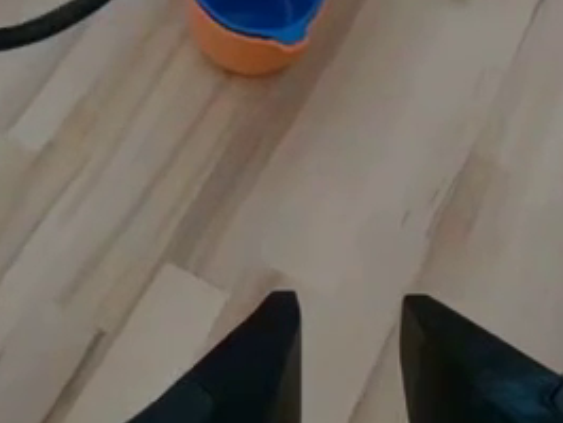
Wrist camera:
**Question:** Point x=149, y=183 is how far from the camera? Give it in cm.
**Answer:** 41.2 centimetres.

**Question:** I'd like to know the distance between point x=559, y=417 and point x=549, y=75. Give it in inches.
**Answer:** 18.3 inches.

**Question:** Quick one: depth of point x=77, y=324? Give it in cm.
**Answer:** 38.0 centimetres.

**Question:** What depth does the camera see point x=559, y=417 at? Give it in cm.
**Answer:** 6.7 centimetres.

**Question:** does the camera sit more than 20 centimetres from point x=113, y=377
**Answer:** Yes.

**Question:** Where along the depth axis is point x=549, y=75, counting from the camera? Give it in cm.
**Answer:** 48.7 centimetres.

